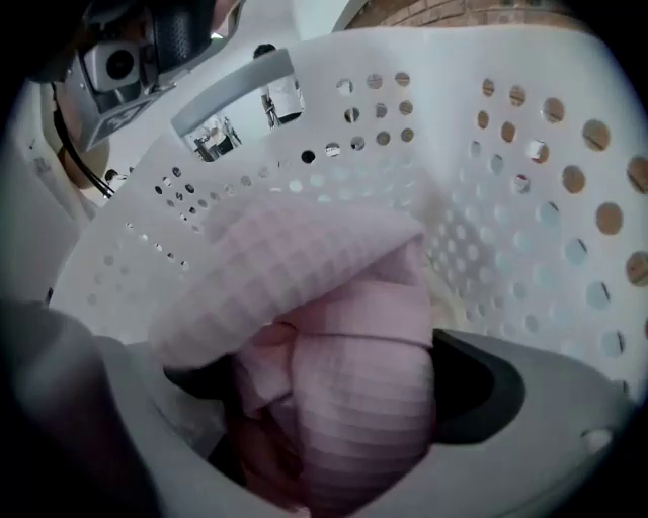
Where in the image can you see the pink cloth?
[334, 406]

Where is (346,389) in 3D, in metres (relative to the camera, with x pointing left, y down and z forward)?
(-0.008, 0.057, 0.053)

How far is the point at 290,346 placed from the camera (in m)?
0.070

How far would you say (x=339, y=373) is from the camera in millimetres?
56

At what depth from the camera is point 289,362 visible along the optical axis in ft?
0.209

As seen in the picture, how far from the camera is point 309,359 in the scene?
0.063 m

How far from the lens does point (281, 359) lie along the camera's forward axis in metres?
0.065

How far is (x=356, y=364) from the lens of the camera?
5.8 centimetres

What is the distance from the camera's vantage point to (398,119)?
0.073m

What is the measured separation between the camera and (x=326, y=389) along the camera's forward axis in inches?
2.11

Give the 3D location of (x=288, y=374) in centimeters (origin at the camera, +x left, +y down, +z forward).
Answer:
(1.8, 5.5, 5.9)
